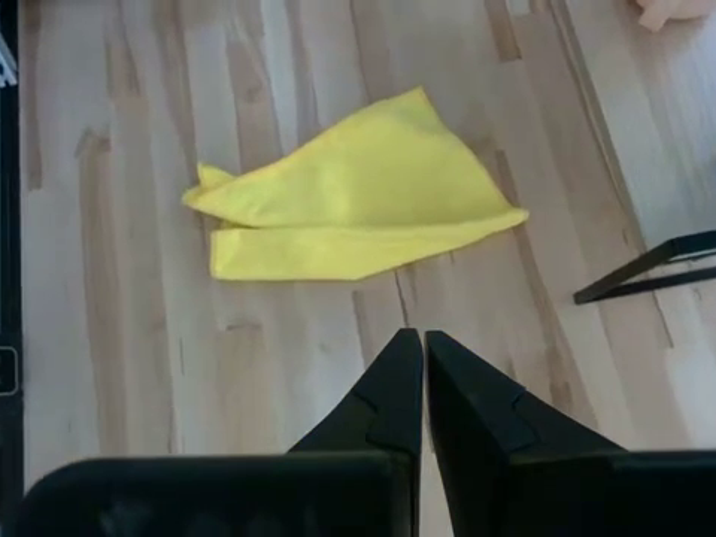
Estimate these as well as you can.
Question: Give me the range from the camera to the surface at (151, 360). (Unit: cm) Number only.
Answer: 46.1

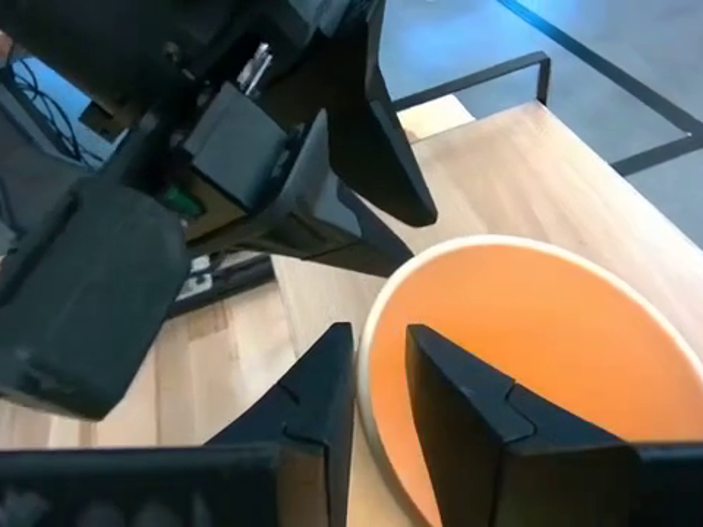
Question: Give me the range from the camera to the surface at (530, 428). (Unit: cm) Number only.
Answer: 6.2

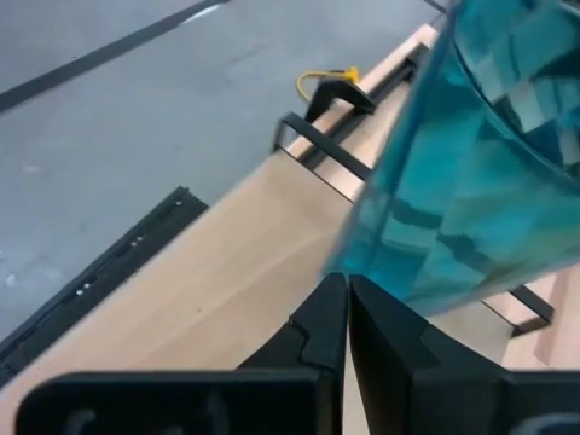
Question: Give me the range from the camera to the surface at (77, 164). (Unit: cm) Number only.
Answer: 130.7

